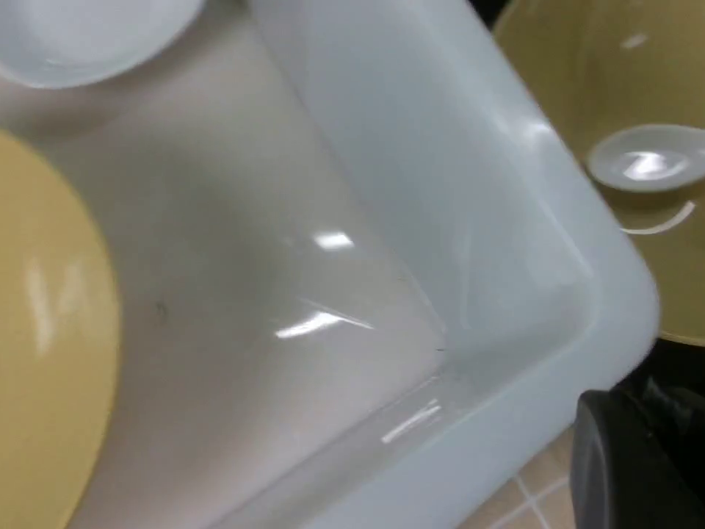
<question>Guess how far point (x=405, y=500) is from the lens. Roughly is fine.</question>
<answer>approx. 191 millimetres</answer>
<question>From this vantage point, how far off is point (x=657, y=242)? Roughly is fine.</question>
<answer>approx. 369 millimetres</answer>
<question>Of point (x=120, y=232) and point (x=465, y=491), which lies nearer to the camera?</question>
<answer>point (x=465, y=491)</answer>
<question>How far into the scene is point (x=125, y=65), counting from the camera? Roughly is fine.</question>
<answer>approx. 379 millimetres</answer>
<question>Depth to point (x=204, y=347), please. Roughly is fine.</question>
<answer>approx. 349 millimetres</answer>
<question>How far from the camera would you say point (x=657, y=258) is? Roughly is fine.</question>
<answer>approx. 364 millimetres</answer>
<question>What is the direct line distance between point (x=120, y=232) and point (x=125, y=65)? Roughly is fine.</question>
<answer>approx. 94 millimetres</answer>
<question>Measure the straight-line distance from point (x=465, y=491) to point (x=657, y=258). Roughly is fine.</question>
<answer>approx. 229 millimetres</answer>
